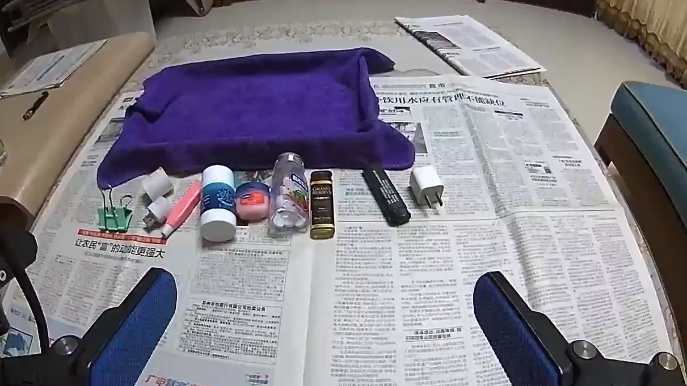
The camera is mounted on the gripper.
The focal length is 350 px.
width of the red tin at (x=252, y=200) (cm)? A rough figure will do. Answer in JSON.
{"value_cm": 4}
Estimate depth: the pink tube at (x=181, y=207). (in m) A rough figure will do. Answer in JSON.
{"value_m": 0.35}
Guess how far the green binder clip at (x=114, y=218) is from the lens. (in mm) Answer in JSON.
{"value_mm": 356}
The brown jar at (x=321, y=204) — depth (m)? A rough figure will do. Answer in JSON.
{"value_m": 0.35}
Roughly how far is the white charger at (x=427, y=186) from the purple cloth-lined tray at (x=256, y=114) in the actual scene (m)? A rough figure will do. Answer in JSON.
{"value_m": 0.25}
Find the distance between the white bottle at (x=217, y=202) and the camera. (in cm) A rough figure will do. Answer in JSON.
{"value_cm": 32}
